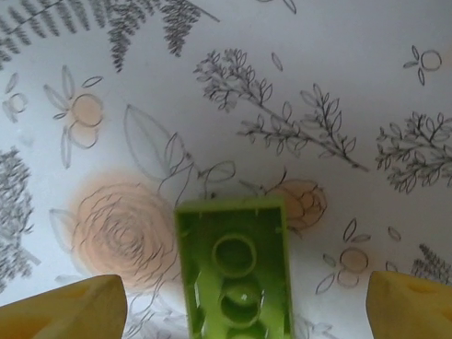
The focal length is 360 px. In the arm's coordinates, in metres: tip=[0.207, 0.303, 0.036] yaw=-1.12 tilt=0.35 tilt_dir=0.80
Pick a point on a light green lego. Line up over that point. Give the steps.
Light green lego: pixel (237, 296)
Spot straight below the gripper: (251, 270)
Error right in the picture ≈ -0.004 m
Error up in the picture ≈ -0.009 m
Picture right, in the arm's axes = (cos(yaw), sin(yaw)) = (cos(-1.12), sin(-1.12)) = (0.436, -0.900)
Picture up, in the arm's axes = (-sin(yaw), cos(yaw)) = (0.900, 0.436)
Move = error right * picture right + error up * picture up = -0.004 * (0.436, -0.900) + (-0.009) * (0.900, 0.436) = (-0.010, 0.000) m
Goal = tip + move = (0.207, 0.303) + (-0.010, 0.000) = (0.197, 0.303) m
Distance to move = sqrt((-0.010)^2 + 0.000^2) = 0.010 m
Already lined up (within 0.02 m)? 0.010 < 0.02, so yes
